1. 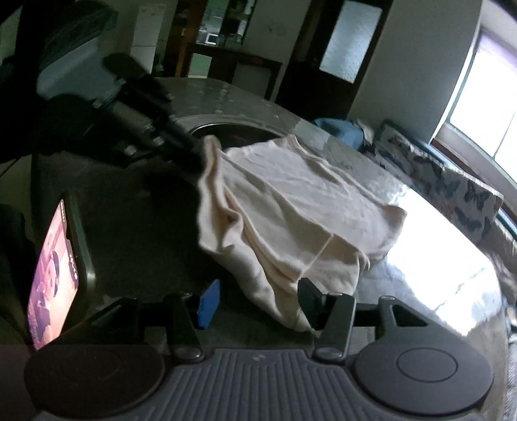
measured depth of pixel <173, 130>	21.5 centimeters
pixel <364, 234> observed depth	31.3 centimeters
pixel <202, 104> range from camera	56.4 centimeters
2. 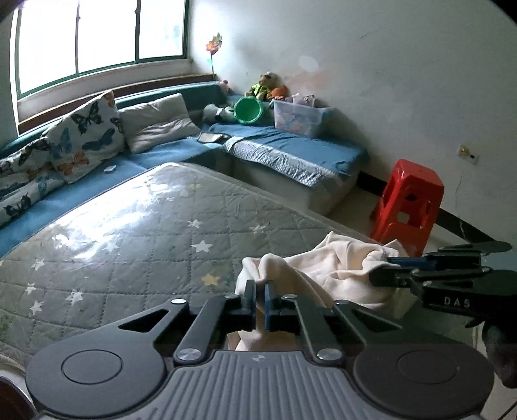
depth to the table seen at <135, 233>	33.1 centimeters
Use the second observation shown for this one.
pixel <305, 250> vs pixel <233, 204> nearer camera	Pixel <305, 250>
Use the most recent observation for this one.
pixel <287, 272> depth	16.6 centimeters
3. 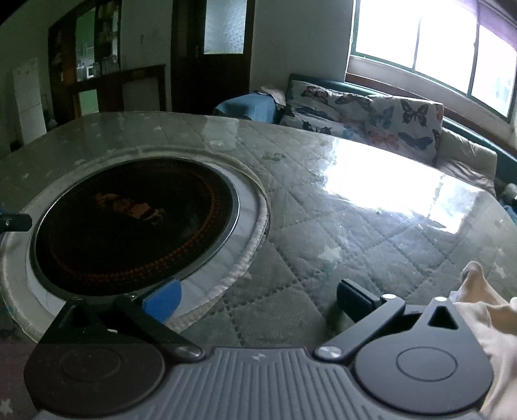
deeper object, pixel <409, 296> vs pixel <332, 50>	Pixel <332, 50>
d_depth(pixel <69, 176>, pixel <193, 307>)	12.2 centimeters
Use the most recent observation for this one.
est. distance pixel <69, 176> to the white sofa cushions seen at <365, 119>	165.0 centimeters
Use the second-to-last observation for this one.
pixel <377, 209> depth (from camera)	142.0 centimeters
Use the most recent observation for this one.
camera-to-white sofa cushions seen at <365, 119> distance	142.1 centimeters
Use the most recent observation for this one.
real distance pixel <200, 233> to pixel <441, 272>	22.6 centimeters
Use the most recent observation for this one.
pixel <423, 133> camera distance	130.1 centimeters
